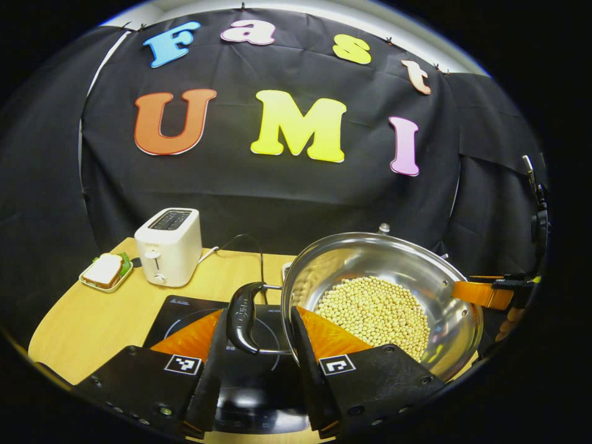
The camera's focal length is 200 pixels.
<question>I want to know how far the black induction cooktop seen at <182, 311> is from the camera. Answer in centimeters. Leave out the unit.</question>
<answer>28.8</answer>
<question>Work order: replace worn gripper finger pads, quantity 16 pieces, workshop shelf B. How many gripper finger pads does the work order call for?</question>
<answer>The work order calls for 16 pieces.</answer>
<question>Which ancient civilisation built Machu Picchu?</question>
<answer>Machu Picchu was built by the Inca.</answer>
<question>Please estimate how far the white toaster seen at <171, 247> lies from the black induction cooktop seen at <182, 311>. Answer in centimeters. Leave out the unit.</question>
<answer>15.8</answer>
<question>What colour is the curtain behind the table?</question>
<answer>Black</answer>
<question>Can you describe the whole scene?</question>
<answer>A fisheye view shows a gripper over a table with a kitchen appliance, some food on a small plate and a metal pan holding many small round pieces. Behind the table, a dark curtain is decorated with large colourful letters.</answer>
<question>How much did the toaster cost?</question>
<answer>The photo can't tell us.</answer>
